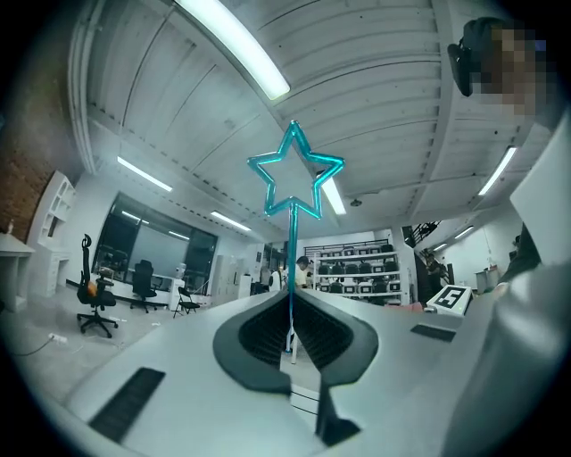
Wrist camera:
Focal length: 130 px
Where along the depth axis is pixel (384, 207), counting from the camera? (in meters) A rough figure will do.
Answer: ~2.8 m
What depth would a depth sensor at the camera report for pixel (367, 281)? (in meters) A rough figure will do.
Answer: ~2.8 m
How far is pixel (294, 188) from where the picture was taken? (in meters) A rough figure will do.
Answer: ~2.6 m
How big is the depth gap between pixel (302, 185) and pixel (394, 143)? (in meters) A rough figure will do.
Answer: ~1.1 m
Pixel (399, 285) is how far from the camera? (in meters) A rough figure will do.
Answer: ~2.3 m
